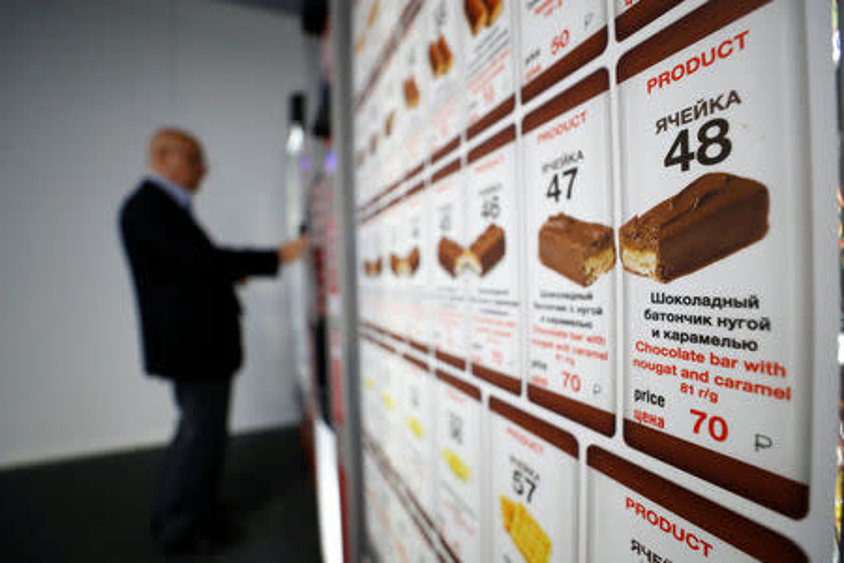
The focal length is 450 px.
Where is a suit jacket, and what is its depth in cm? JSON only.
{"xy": [184, 288], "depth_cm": 180.2}
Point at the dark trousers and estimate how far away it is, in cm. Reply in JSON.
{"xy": [194, 460], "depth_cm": 184.0}
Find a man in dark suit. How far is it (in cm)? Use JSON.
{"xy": [188, 333], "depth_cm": 179.2}
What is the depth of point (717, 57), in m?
0.444
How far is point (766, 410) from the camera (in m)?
0.430
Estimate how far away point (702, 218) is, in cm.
45.5
